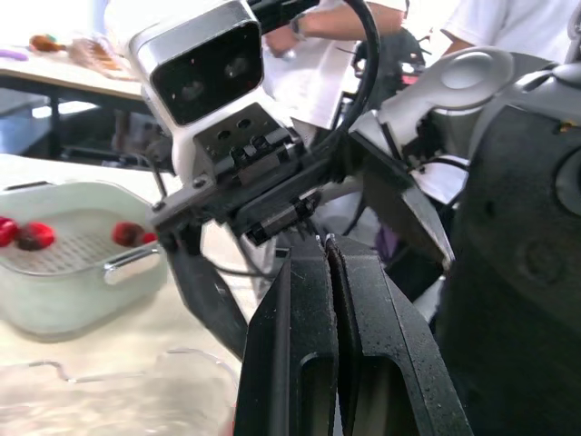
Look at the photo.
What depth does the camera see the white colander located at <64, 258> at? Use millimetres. 349 millimetres.
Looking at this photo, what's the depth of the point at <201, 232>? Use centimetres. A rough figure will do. It's 16 centimetres away.
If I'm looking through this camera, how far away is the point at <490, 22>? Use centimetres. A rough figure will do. That's 82 centimetres.
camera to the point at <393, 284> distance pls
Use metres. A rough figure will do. It's about 0.07 metres away.
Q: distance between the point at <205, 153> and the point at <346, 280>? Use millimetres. ~104 millimetres
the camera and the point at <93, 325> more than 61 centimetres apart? no
